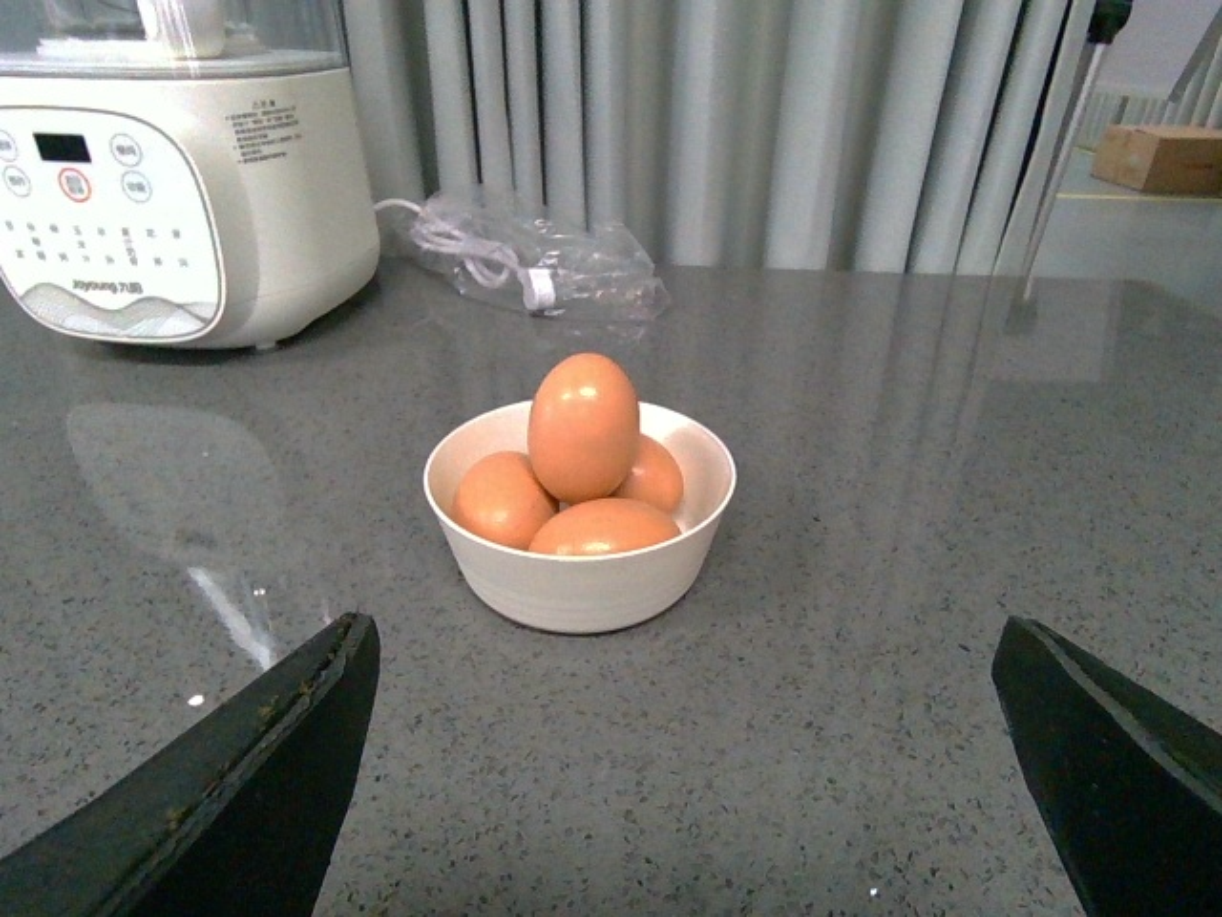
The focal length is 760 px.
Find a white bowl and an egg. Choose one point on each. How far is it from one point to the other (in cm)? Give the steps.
White bowl: pixel (604, 593), depth ≈ 25.8 cm
Egg: pixel (583, 428), depth ≈ 27.4 cm
Offset across the image ≈ 5.7 cm
Depth offset = 27.4 − 25.8 = 1.6 cm
Total distance = √(offset across the image² + depth offset²) = √(5.7² + 1.6²) = 5.9 cm
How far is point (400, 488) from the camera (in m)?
0.367
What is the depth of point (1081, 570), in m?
0.318
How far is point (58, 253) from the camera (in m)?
0.445
